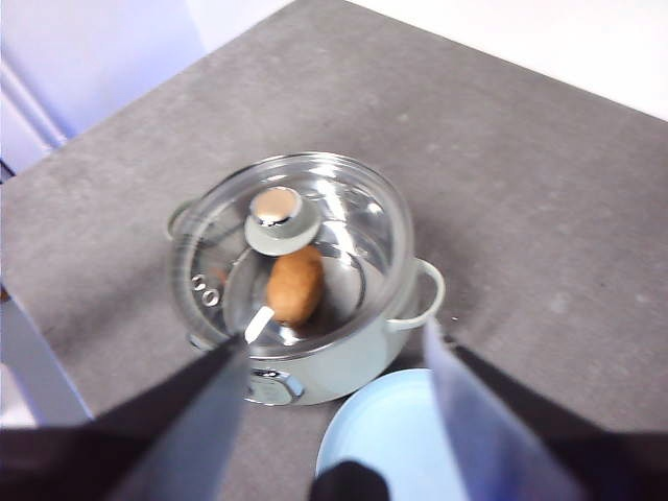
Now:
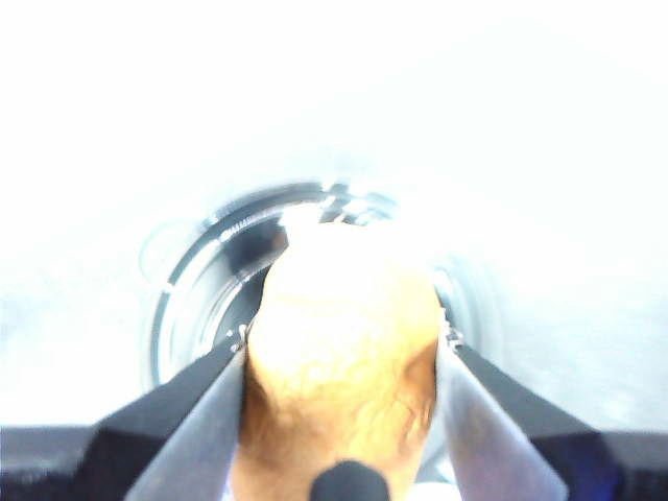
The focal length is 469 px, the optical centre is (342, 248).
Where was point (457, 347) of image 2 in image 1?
on the gripper
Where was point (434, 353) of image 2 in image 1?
moved
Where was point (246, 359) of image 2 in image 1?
moved
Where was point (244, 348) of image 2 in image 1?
moved
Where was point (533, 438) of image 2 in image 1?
on the gripper
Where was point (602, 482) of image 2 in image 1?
on the gripper
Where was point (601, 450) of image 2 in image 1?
on the gripper
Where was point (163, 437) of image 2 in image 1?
on the gripper
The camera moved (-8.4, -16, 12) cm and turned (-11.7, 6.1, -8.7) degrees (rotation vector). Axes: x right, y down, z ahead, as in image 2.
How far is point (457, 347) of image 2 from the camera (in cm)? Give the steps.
Same point in image 1: it moves with the camera, so can't triangulate
Depth ≈ 12.1 cm
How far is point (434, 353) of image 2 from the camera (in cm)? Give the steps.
Same point in image 1: it moved, so can't triangulate
Depth ≈ 12.9 cm
